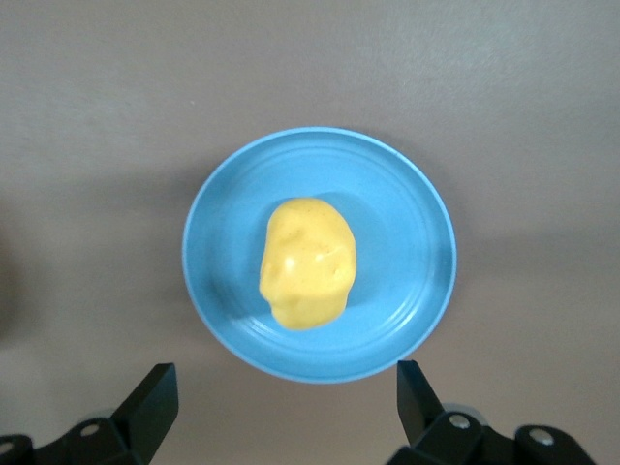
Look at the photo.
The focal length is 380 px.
What's the depth to pixel 153,121? I need it in cm. -> Roughly 27.9 centimeters
Which one is closer to the lens, the potato at pixel 308,262 or pixel 245,286, in this image? -> The potato at pixel 308,262
Give the 3D distance separating pixel 245,286 and the potato at pixel 308,262. I need it in cm. -> Roughly 8.6 centimeters
Find the distance between pixel 156,100 and the camera. I need it in cm. -> Roughly 27.4 centimeters
Work out how far pixel 223,199 is from pixel 338,148. I need it in cm. -> Roughly 9.3 centimeters
Measure the straight-line distance from pixel 252,247 to pixel 153,121. I need it in cm. -> Roughly 12.0 centimeters
